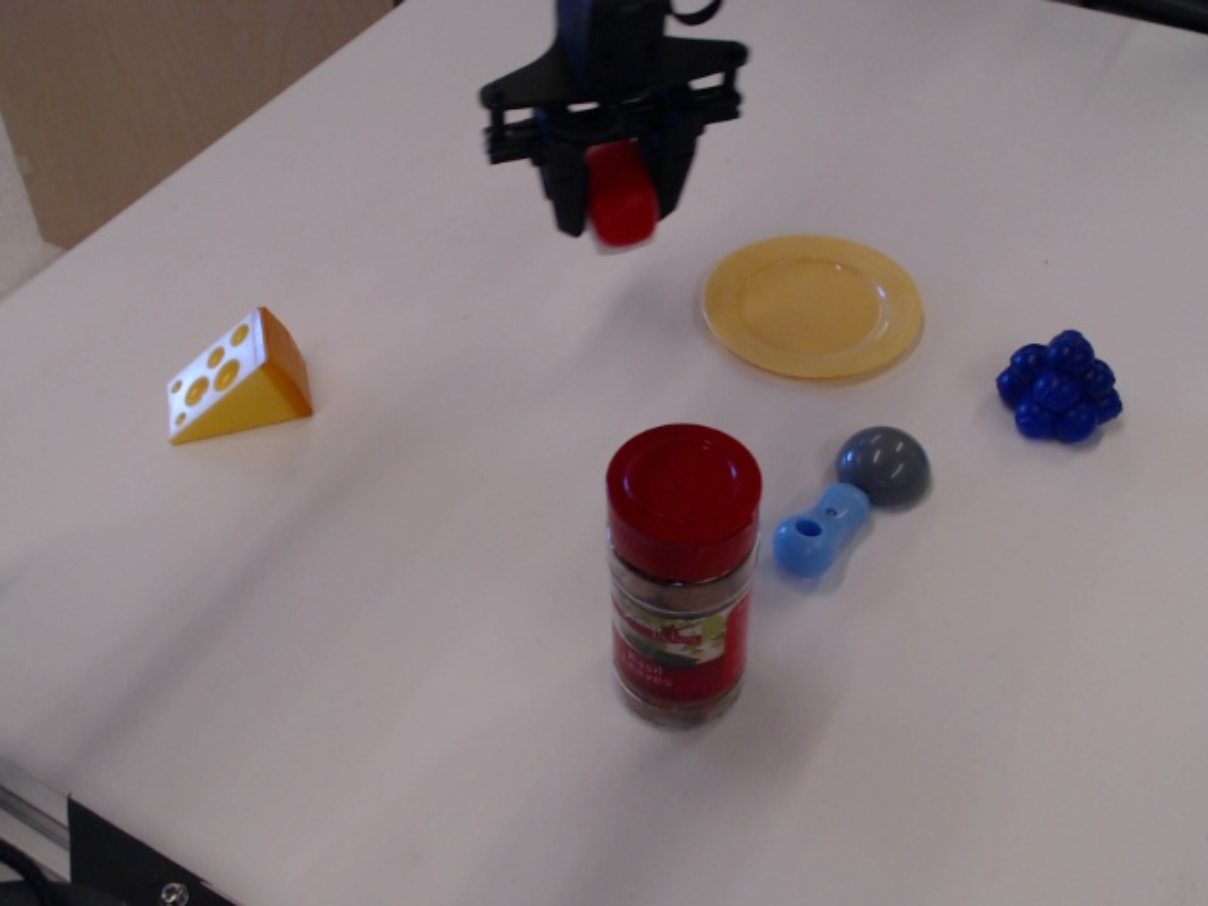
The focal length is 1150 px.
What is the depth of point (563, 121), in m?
0.431
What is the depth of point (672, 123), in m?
0.441
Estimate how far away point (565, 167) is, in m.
0.438
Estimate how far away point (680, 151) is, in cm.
45.0
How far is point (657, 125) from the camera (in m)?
0.448
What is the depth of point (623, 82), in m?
0.416
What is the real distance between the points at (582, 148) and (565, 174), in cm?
1.4
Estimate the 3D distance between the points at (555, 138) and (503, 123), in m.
0.020
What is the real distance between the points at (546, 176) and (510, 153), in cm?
1.6
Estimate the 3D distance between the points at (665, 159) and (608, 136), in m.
0.025
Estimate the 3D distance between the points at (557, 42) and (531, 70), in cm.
1.9
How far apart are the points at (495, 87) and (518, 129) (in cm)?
2.0
